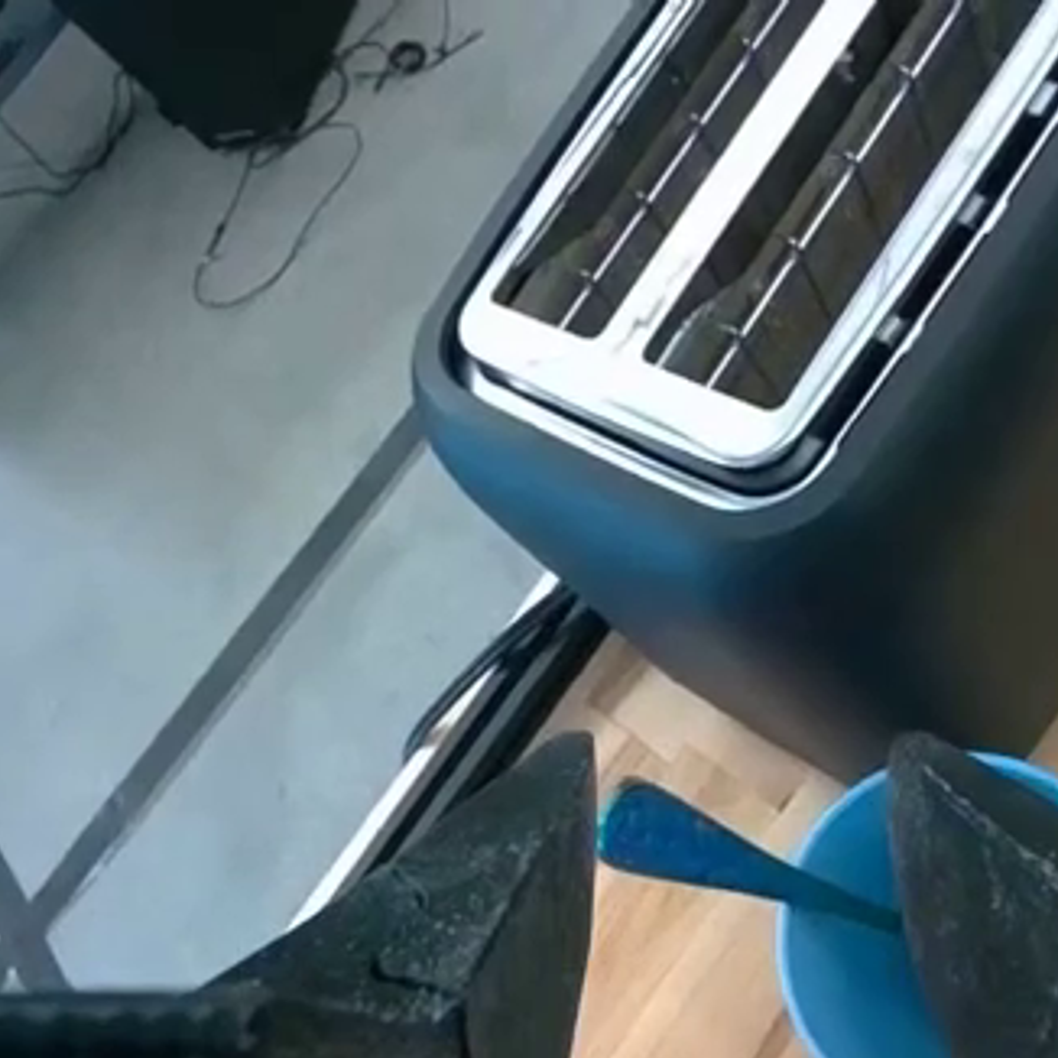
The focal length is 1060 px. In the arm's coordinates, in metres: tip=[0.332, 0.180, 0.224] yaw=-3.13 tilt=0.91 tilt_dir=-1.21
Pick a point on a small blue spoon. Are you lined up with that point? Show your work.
Small blue spoon: pixel (705, 851)
Where the gripper would land if it went straight down: (1020, 1010)
Offset right in the image ≈ -0.042 m
Offset up in the image ≈ 0.018 m
Image right, in the arm's axes = (cos(yaw), sin(yaw)) = (cos(-3.13), sin(-3.13)) = (-1.000, -0.012)
Image up, in the arm's axes = (-sin(yaw), cos(yaw)) = (0.012, -1.000)
Move = offset right * image right + offset up * image up = -0.042 * (-1.000, -0.012) + 0.018 * (0.012, -1.000) = (0.042, -0.017) m
New position = tip + move = (0.332, 0.180) + (0.042, -0.017) = (0.374, 0.163) m
Distance to move = sqrt(0.042^2 + (-0.017)^2) = 0.045 m
Lined up (within 0.02 m)? 0.045 >= 0.02, so no
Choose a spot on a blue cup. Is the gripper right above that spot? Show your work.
Blue cup: pixel (851, 994)
Where the gripper would land if it went straight down: (1020, 1010)
Offset right in the image ≈ -0.027 m
Offset up in the image ≈ -0.004 m
Image right, in the arm's axes = (cos(yaw), sin(yaw)) = (cos(-3.13), sin(-3.13)) = (-1.000, -0.012)
Image up, in the arm's axes = (-sin(yaw), cos(yaw)) = (0.012, -1.000)
Move = offset right * image right + offset up * image up = -0.027 * (-1.000, -0.012) + (-0.004) * (0.012, -1.000) = (0.027, 0.004) m
New position = tip + move = (0.332, 0.180) + (0.027, 0.004) = (0.359, 0.184) m
Distance to move = sqrt(0.027^2 + 0.004^2) = 0.027 m
Lined up (within 0.02 m)? 0.027 >= 0.02, so no
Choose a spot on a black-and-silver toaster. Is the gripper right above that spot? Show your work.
Black-and-silver toaster: pixel (903, 423)
Where the gripper would land if it went straight down: (1020, 1010)
Offset right in the image ≈ 0.014 m (measured parallel to the ground, though from here the point appears left of the landing spot)
Offset up in the image ≈ 0.078 m
Image right, in the arm's axes = (cos(yaw), sin(yaw)) = (cos(-3.13), sin(-3.13)) = (-1.000, -0.012)
Image up, in the arm's axes = (-sin(yaw), cos(yaw)) = (0.012, -1.000)
Move = offset right * image right + offset up * image up = 0.014 * (-1.000, -0.012) + 0.078 * (0.012, -1.000) = (-0.013, -0.078) m
New position = tip + move = (0.332, 0.180) + (-0.013, -0.078) = (0.319, 0.102) m
Distance to move = sqrt((-0.013)^2 + (-0.078)^2) = 0.079 m
Lined up (within 0.02 m)? 0.079 >= 0.02, so no
